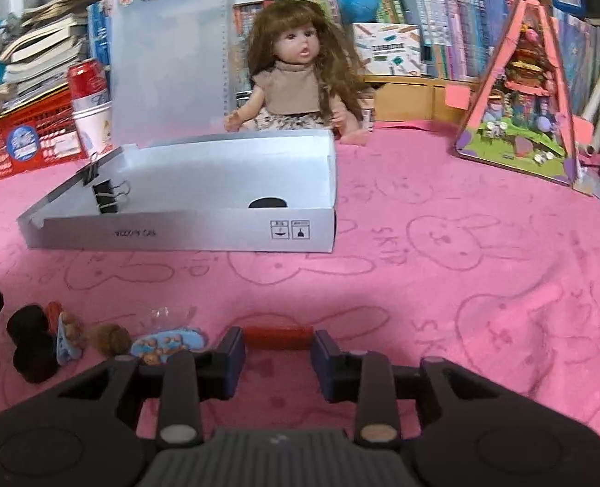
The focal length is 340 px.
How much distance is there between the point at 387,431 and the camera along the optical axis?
0.188 ft

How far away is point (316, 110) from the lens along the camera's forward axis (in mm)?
488

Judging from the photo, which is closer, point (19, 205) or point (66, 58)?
point (19, 205)

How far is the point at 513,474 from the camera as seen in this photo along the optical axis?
39 millimetres

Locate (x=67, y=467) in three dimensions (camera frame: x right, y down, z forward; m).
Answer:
(-0.038, 0.037, 0.037)

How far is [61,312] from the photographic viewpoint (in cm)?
18.4

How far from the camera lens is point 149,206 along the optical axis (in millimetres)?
323

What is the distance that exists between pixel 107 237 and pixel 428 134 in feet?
1.634

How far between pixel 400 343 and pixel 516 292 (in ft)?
0.326

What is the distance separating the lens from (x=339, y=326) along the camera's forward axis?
18.6 cm

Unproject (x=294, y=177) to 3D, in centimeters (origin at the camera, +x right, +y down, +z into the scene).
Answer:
(-0.6, -7.0, 36.0)

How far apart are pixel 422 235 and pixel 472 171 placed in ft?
0.612

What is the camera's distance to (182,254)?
24.7 cm

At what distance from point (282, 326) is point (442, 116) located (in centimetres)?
53.1

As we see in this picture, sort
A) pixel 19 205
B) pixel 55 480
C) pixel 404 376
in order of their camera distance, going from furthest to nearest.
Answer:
1. pixel 19 205
2. pixel 404 376
3. pixel 55 480

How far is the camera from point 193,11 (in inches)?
17.84

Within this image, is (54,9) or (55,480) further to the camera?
(54,9)

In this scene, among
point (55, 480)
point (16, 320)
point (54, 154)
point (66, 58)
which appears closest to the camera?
point (55, 480)

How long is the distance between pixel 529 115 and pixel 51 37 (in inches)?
30.77

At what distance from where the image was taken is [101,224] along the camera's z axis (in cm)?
24.2

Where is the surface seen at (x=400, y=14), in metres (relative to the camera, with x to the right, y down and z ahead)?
(0.197, -0.432, 0.525)

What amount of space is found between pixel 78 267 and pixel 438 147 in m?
0.475
